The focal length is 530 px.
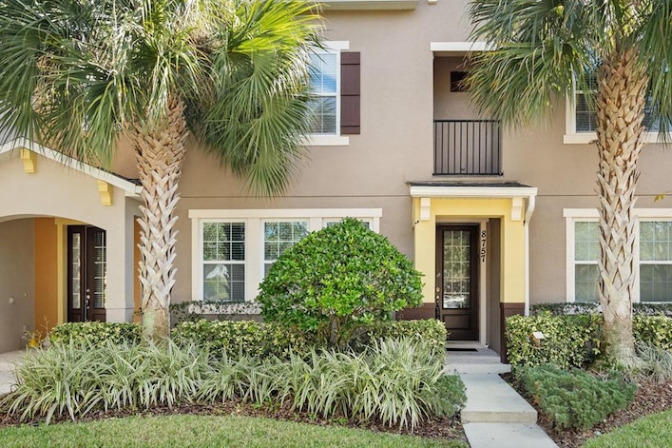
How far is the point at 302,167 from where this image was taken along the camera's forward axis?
420 inches

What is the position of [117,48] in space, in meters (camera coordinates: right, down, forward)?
(-2.81, -2.25, 6.96)

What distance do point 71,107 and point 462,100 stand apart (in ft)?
24.8

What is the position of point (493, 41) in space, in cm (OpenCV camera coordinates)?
(249, -287, 834)

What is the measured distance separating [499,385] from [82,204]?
307 inches

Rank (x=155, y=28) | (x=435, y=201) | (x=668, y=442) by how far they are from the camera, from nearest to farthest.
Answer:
1. (x=668, y=442)
2. (x=155, y=28)
3. (x=435, y=201)

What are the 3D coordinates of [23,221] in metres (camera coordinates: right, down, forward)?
(-6.91, -0.05, 11.91)

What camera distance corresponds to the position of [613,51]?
26.2 ft

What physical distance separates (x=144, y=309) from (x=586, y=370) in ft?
23.5

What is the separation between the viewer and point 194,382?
728 cm

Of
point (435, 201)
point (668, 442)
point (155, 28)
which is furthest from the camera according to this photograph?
point (435, 201)

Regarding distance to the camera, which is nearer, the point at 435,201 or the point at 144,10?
the point at 144,10

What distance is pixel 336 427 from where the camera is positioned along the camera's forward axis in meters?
6.19

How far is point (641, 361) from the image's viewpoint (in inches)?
314

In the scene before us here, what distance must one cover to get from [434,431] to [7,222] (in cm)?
999

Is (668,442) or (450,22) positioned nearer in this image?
(668,442)

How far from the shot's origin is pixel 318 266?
7.77 metres

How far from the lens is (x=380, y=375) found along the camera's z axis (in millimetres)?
6953

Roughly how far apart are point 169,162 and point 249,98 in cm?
183

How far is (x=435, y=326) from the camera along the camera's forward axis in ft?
28.8

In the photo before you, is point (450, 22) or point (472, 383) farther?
point (450, 22)

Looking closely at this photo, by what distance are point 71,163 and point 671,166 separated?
37.2 feet

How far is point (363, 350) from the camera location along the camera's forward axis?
8.19 m
